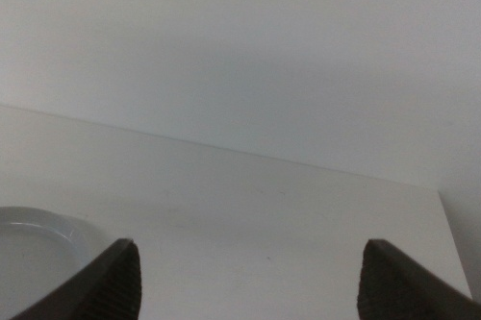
the bowl seen at (1, 258) lateral position vs fingertips (mm) ... left 246
fingertips to the bowl seen at (1, 258) along approach axis (mm) ... 289
